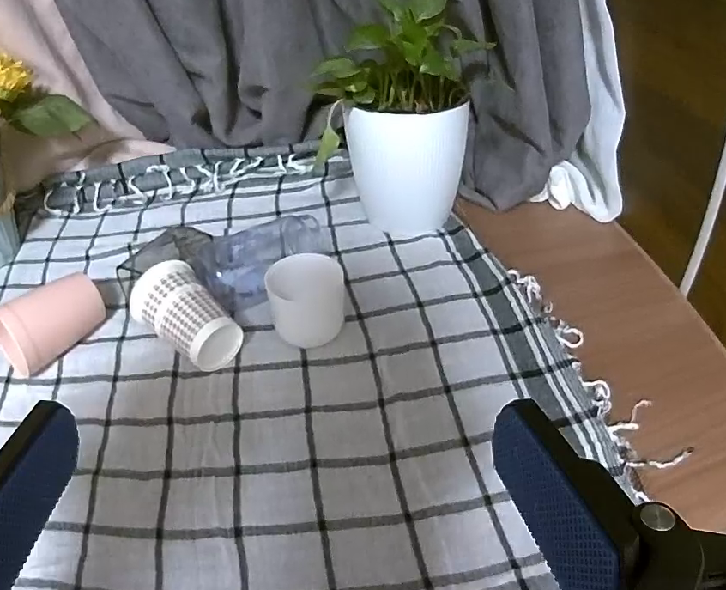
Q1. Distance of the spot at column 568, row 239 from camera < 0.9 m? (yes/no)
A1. Yes

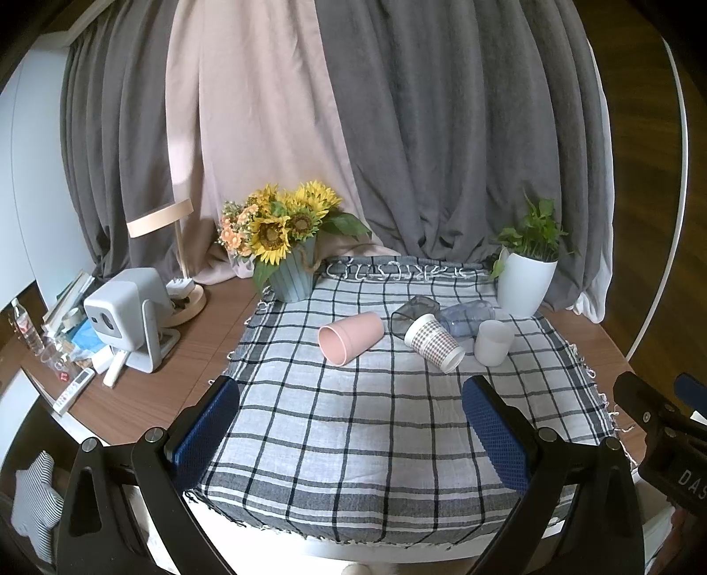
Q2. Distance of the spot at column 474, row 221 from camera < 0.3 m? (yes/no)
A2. No

